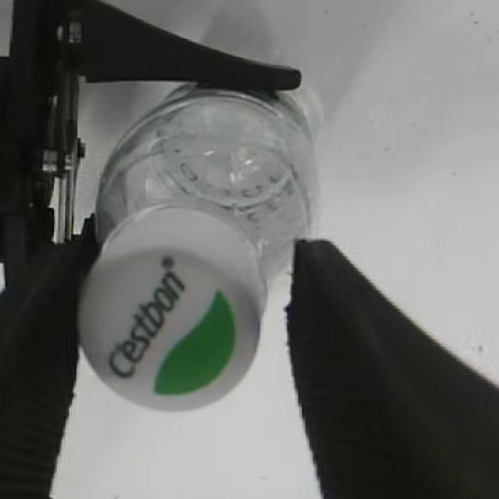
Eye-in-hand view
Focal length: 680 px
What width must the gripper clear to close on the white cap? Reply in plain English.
In reality, the white cap is 31 millimetres wide.

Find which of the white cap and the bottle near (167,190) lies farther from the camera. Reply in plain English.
As for the white cap and the bottle near (167,190), the farther away is the bottle.

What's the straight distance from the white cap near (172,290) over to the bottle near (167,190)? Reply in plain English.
The bottle near (167,190) lies at a distance from the white cap near (172,290) of about 55 millimetres.

